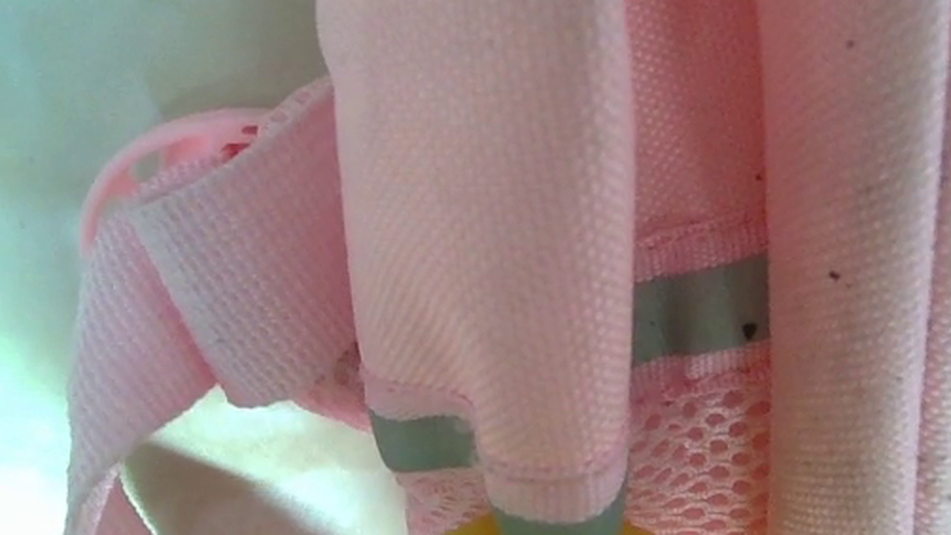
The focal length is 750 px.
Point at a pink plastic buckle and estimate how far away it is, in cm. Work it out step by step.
Position in the image: (208, 133)
Edge pixels: (81, 215), (244, 108)
Size in the image = sqrt((244 - 81)**2 + (215 - 108)**2) = 195 px
Real size ~ 2.5 cm
Distance = focal length * real size / size in the image = 750 * 2.5 / 195 = 9.6 cm
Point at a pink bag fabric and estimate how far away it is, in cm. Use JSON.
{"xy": [885, 61], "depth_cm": 6.7}
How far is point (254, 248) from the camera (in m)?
0.088
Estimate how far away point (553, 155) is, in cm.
6.6
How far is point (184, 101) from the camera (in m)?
0.099
